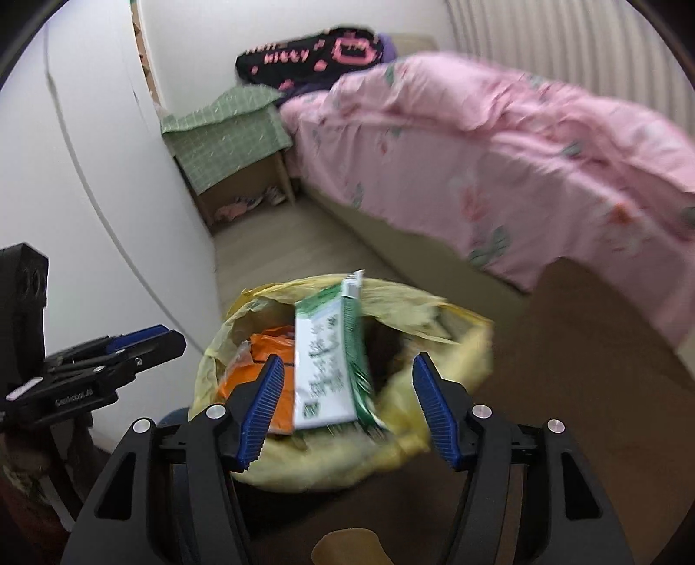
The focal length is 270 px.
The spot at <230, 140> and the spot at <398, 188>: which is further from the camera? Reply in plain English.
Looking at the spot at <230, 140> and the spot at <398, 188>, the one further back is the spot at <230, 140>.
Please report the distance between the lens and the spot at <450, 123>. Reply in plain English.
The distance between the lens and the spot at <450, 123> is 393 mm.
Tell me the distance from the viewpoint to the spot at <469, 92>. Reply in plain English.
From the viewpoint of this photo, the spot at <469, 92> is 335 mm away.
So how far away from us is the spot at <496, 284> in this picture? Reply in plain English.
The picture puts the spot at <496, 284> at a depth of 514 mm.
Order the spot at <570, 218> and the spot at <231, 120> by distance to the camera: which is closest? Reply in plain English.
Of the spot at <570, 218> and the spot at <231, 120>, the lower depth value goes to the spot at <570, 218>.
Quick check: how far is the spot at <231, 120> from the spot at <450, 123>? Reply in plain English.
The 3D distance between the spot at <231, 120> and the spot at <450, 123> comes to 1239 mm.
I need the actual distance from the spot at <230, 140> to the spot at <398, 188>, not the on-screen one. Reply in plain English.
From the spot at <230, 140> to the spot at <398, 188> it is 1066 mm.
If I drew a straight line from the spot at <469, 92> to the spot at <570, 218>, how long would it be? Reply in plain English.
Measured in 3D, the distance from the spot at <469, 92> to the spot at <570, 218> is 269 mm.
